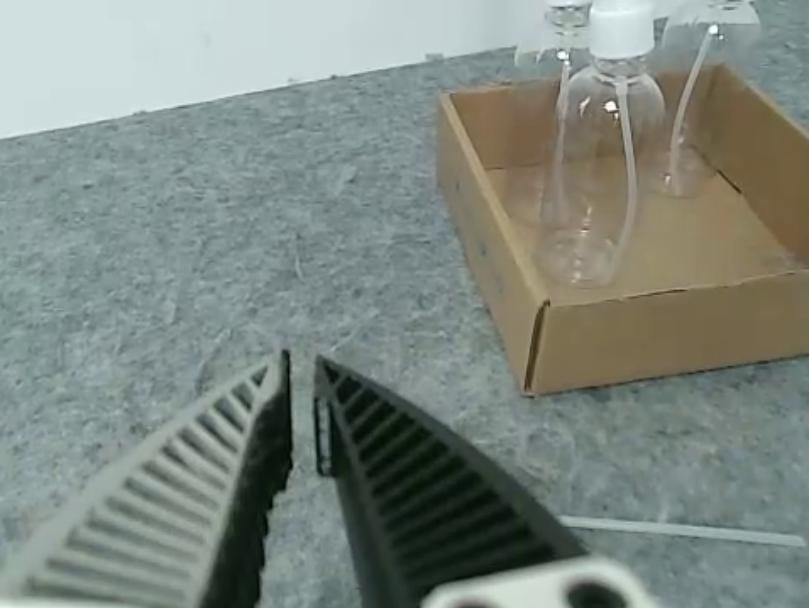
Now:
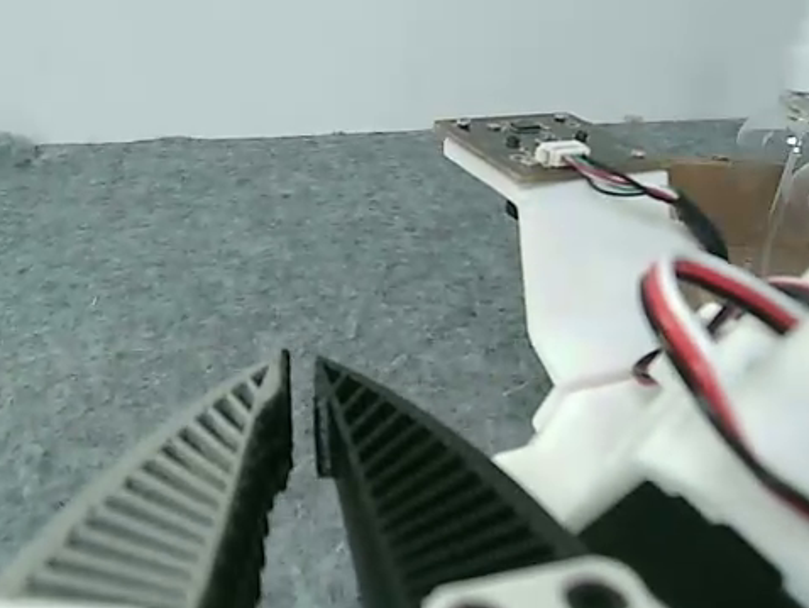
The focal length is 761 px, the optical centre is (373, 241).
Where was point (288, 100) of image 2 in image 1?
[76, 85]
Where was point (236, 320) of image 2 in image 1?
[44, 327]
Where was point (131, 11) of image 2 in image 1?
out of view
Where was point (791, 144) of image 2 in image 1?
[561, 59]
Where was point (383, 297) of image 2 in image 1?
[200, 274]
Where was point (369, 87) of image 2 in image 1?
[162, 59]
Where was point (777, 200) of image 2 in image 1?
[557, 115]
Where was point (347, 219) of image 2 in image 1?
[157, 200]
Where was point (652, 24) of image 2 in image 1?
out of view
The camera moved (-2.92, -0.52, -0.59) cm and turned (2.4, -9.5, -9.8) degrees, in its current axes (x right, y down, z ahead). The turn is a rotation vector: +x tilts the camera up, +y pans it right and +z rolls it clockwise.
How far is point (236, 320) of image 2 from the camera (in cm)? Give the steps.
In image 1: (44, 327)
Lens distortion: small
Without the rotation = (44, 327) rotated by (-2.4, 9.5, 9.8) degrees = (172, 310)
Parallax in x = 172 - 236 = -64 px
Pixels from centre = 172 - 373 = -201 px
Depth = (focal length × move right - pixels from centre × move ahead) / parallax = (761 × (-2.92) - (-201) × (-0.59)) / (-64) = (-2222.12 - 118.59) / (-64) = -2340.71 / (-64) = 36.6 cm
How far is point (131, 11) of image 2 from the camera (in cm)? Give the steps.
In image 1: out of view, so can't triangulate
Depth by eye ≈ 46.3 cm
